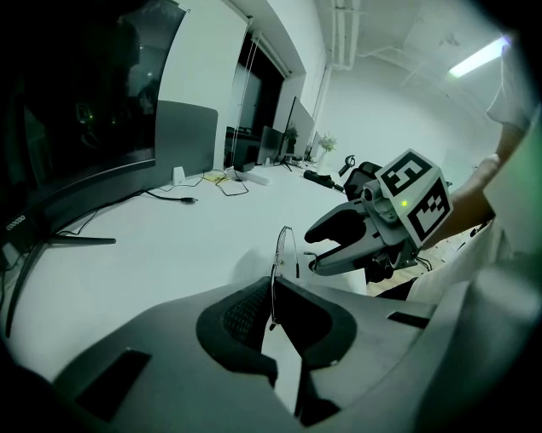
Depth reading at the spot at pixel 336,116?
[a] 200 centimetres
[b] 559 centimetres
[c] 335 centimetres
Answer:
[a]
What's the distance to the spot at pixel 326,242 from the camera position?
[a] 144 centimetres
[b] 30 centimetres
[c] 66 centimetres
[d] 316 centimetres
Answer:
[b]
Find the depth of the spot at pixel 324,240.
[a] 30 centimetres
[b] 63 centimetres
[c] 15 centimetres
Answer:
[a]
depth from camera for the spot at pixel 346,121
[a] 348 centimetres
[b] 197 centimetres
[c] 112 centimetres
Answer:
[b]
